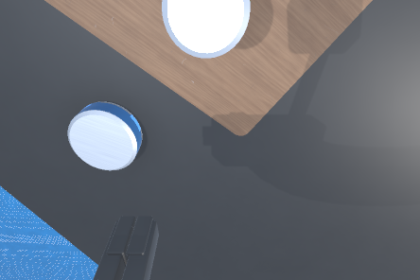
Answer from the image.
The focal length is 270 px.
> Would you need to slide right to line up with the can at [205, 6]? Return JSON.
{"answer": true}
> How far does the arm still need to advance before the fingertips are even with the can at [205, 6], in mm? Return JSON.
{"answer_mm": 96}
